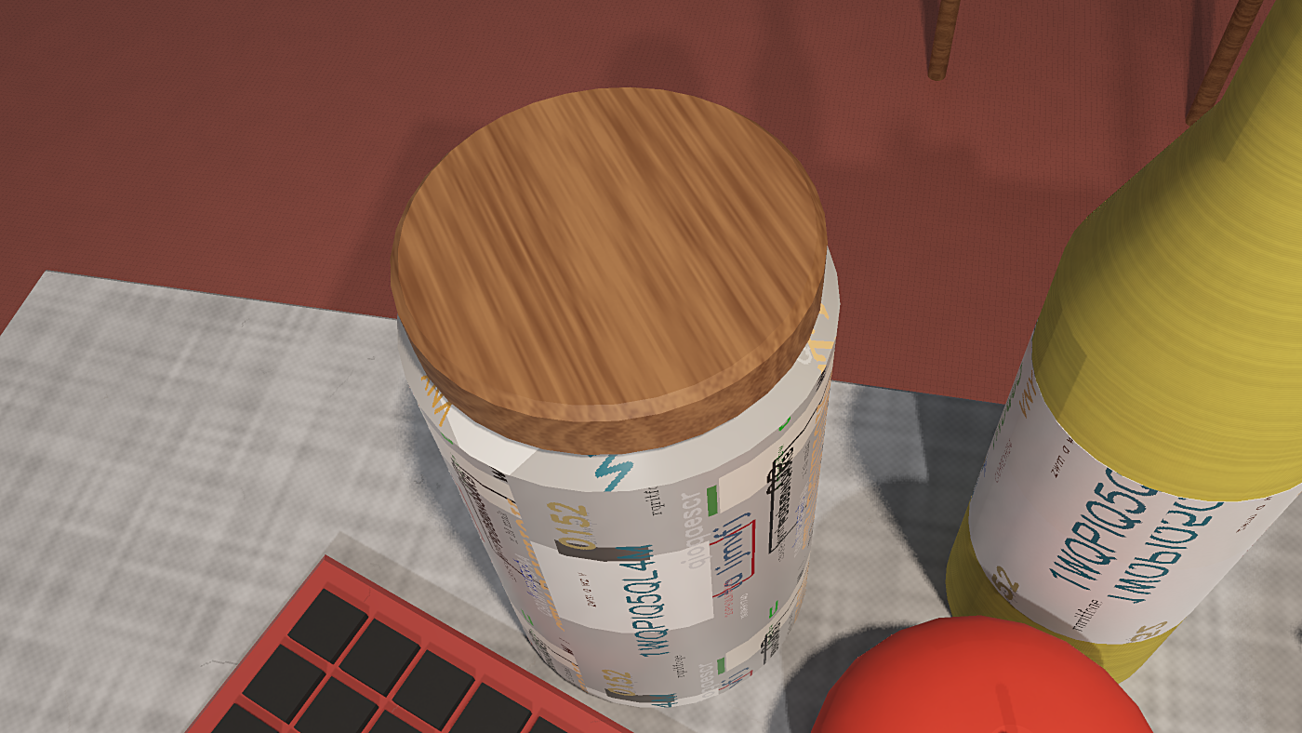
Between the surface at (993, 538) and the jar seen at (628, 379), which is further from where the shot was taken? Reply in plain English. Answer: The surface at (993, 538) is more distant.
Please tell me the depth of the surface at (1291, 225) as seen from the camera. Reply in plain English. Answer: Approximately 15.8 centimeters.
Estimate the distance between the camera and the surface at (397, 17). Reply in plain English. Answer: Looks like 184.3 centimeters.
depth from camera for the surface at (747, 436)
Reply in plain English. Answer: The surface at (747, 436) sits about 19.2 centimeters away.
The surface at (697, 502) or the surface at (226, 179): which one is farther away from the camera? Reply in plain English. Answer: Looks like the surface at (226, 179).
